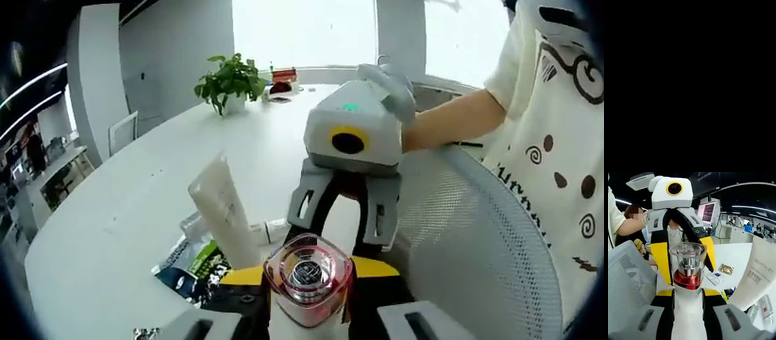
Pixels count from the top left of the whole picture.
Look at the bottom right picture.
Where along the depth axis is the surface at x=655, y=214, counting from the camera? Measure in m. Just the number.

0.102

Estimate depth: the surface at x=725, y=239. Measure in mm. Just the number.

3268

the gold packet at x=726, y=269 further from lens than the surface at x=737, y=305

yep

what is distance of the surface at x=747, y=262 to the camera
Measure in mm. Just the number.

353

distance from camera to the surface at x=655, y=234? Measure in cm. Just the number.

8.3

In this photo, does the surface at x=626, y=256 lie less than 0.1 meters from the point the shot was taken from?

nope

